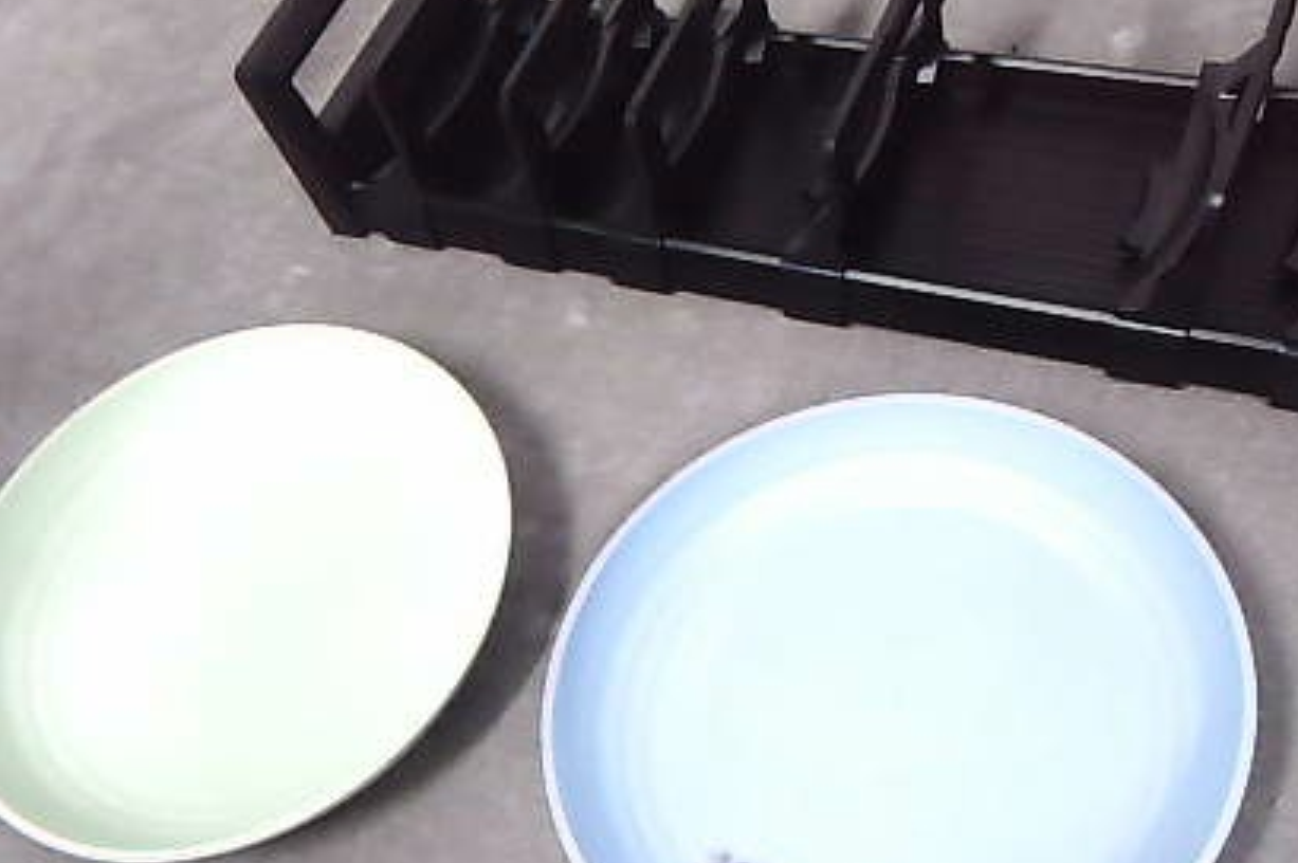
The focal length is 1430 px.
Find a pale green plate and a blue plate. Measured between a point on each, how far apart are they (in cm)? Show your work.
Pale green plate: pixel (223, 594), depth ≈ 49.3 cm
Blue plate: pixel (909, 658), depth ≈ 43.1 cm
Gap in the image plane ≈ 22.9 cm
Depth gap = 49.3 − 43.1 = 6.2 cm
Distance = √(gap in the image plane² + depth gap²) = √(22.9² + 6.2²) = 23.7 cm
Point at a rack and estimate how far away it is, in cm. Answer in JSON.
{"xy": [1239, 230], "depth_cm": 46.0}
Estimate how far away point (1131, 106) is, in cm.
48.9
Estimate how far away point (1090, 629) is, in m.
0.423
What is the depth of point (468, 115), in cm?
53.4
